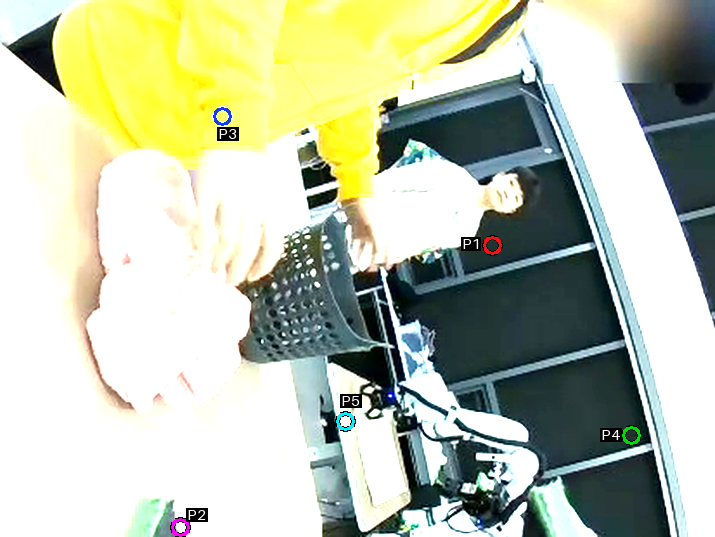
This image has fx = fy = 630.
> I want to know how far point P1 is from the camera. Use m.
4.69 metres.
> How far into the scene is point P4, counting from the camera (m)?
4.01 metres.
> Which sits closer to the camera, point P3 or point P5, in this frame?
Point P3.
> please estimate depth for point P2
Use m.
0.67 metres.
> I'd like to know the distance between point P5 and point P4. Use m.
2.81 metres.
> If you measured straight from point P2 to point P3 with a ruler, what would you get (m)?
0.46 metres.
